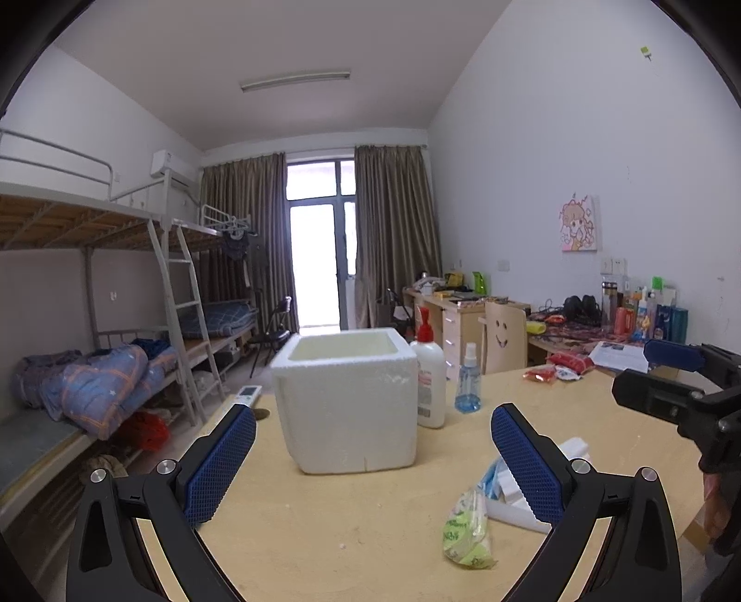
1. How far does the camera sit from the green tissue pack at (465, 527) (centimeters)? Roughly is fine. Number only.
21
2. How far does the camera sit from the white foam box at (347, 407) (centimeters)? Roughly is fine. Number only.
32
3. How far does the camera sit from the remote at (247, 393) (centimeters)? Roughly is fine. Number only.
56
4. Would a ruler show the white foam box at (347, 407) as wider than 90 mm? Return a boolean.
True
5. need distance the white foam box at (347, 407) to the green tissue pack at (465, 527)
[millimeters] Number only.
188
